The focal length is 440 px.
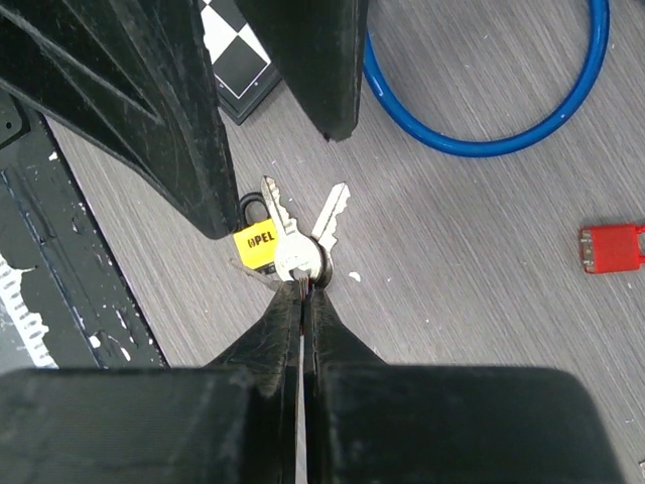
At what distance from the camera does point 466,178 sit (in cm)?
34.2

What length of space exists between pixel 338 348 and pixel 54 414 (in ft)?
0.207

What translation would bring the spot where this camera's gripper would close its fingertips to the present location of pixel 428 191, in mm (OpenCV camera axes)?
(90, -58, 198)

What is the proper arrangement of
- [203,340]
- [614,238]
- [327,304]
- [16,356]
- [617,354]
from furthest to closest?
[16,356]
[203,340]
[617,354]
[614,238]
[327,304]

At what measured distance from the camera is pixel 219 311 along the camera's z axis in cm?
38.4

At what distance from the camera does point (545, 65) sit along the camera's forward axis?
326 millimetres

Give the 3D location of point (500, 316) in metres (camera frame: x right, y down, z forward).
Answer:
(0.140, 0.058, 0.345)

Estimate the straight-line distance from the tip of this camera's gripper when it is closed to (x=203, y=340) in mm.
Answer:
270

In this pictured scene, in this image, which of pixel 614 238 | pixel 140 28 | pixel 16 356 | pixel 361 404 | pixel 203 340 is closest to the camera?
pixel 361 404

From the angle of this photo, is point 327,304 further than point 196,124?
Yes

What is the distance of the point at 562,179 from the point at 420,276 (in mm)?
128

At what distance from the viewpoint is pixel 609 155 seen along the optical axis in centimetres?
32.4

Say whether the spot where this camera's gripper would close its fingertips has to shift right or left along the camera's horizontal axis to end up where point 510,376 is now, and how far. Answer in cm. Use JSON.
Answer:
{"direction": "right", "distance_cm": 2.1}

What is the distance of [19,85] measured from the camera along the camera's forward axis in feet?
0.328

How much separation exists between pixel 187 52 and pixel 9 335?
45.9 cm

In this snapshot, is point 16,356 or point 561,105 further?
point 16,356

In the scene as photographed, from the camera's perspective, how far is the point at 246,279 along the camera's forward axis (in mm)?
378

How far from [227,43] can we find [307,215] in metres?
0.151

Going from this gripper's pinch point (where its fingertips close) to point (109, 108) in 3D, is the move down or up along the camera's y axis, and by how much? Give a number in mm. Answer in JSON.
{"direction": "up", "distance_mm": 51}

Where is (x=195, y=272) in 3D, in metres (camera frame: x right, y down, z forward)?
(-0.114, 0.027, 0.386)

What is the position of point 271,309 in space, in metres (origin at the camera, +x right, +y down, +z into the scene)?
(-0.014, 0.018, 0.116)

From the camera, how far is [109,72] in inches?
3.76

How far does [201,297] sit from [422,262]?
0.639 ft

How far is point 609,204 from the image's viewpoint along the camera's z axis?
0.326 m

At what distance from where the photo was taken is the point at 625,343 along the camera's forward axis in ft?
1.085

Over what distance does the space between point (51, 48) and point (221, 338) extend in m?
0.320

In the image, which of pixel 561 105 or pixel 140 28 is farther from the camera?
pixel 561 105
